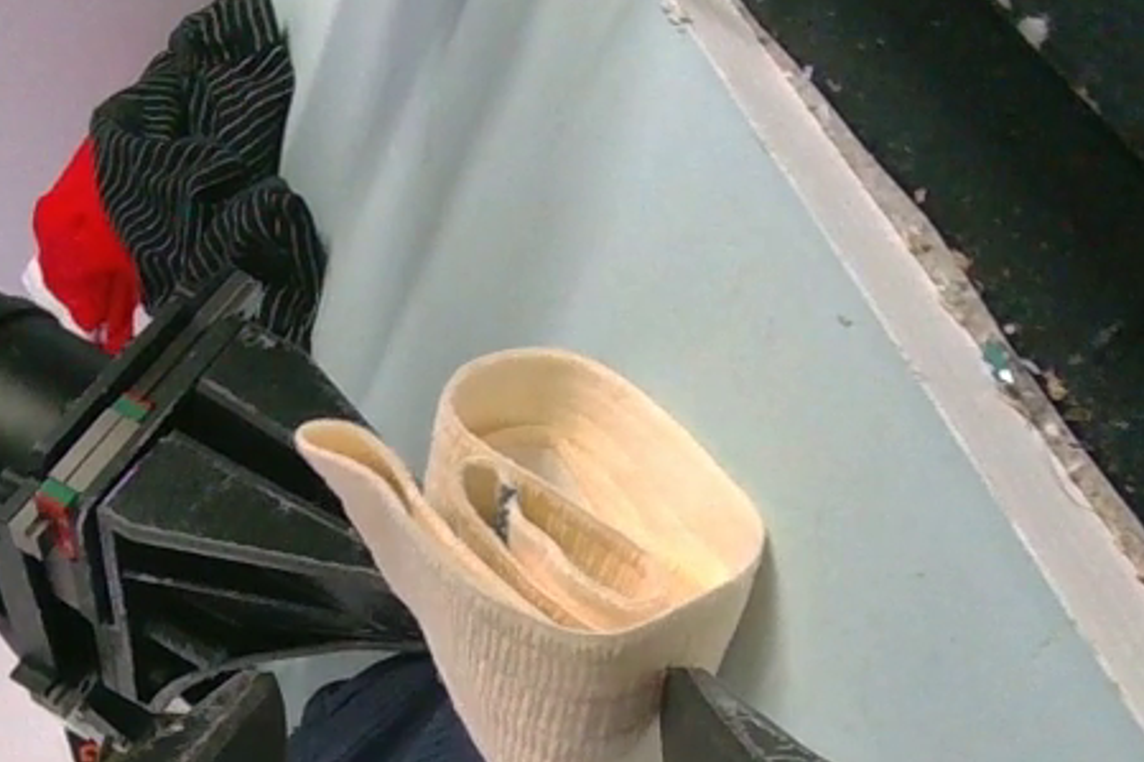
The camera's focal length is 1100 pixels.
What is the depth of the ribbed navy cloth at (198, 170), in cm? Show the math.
Actual size ≈ 6.7 cm
Opposite edges: (101, 188), (279, 156)
Size in the image = √((279 - 101)² + (188 - 156)²) = 181 px
Depth = focal length × actual size / size in the image = 1100 × 6.7 / 181 = 40.7 cm
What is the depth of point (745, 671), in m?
0.17
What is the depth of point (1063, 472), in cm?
13.7
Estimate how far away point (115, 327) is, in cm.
47.1
